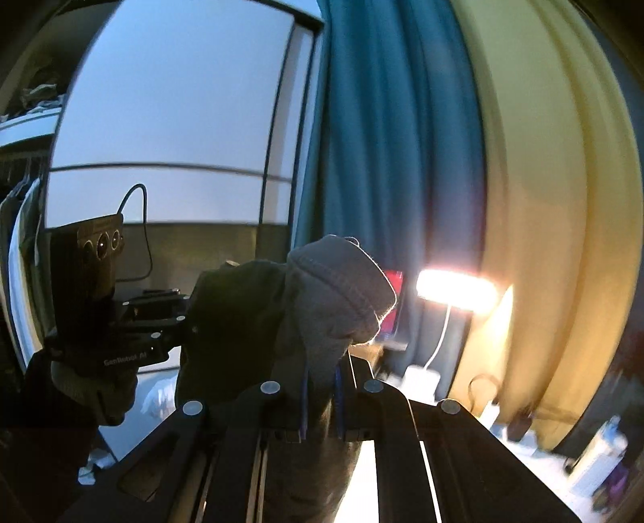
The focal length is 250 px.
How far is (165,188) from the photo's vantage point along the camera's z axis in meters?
0.455

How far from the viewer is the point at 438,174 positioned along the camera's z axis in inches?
17.65

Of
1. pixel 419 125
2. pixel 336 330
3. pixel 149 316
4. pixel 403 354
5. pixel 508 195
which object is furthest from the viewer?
pixel 403 354

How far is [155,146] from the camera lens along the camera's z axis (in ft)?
1.324

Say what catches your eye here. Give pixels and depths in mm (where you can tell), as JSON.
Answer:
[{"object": "pale wardrobe panels", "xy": [173, 121], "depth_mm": 410}, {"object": "garment", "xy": [330, 298], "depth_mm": 103}, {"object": "full lamp", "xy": [455, 290], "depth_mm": 450}, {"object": "white basket", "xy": [596, 455]}]

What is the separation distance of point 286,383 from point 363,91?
0.762m

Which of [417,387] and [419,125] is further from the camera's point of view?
[417,387]

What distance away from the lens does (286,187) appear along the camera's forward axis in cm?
68.3

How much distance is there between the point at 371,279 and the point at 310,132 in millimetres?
692

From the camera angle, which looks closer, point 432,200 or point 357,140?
point 432,200

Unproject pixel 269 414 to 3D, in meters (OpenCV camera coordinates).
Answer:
(-0.017, 0.046, 0.071)

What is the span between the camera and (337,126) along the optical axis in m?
0.642

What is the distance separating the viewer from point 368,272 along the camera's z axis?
109 millimetres

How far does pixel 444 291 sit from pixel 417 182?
246 millimetres

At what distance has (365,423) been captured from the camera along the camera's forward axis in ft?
0.221

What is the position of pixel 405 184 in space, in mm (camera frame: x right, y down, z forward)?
(201, -214, 530)

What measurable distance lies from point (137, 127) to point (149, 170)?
11.3cm

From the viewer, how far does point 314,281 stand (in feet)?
0.352
